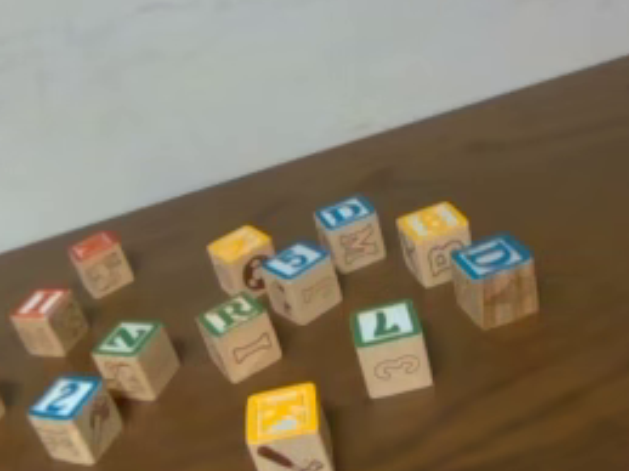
To grasp the blue-lettered wooden cube located at [494, 263], the gripper must open about 0.035 meters.
From the lens, the blue-lettered wooden cube located at [494, 263] is about 0.371 meters away.
